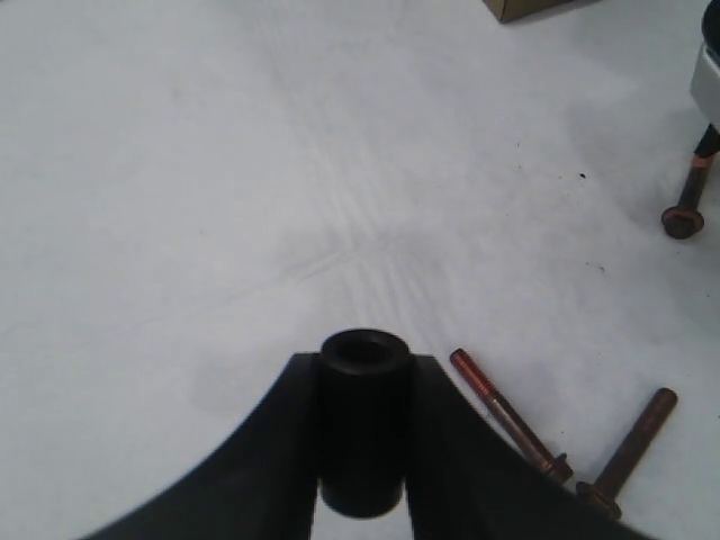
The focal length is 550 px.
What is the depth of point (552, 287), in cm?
30.0
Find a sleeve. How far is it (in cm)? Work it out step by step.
Pixel: (362, 432)
Opposite edges: (355, 518), (370, 328)
Apparent size = √((370 - 355)² + (518 - 328)²) = 191 px
Actual size ≈ 3.8 cm
Distance = focal length · actual size / apparent size = 550 · 3.8 / 191 = 10.9 cm
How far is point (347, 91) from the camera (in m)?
0.369
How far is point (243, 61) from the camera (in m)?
0.384
